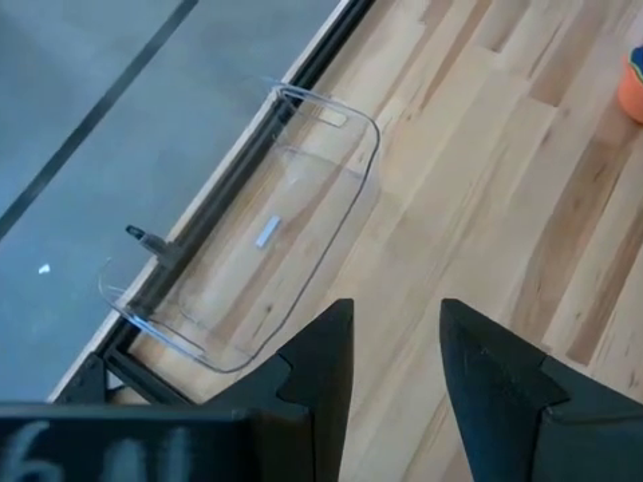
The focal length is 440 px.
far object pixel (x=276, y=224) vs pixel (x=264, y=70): pixel (x=264, y=70)
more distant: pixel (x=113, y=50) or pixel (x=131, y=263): pixel (x=113, y=50)
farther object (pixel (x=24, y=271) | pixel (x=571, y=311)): pixel (x=24, y=271)
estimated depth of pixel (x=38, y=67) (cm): 206
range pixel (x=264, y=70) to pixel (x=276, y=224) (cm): 142
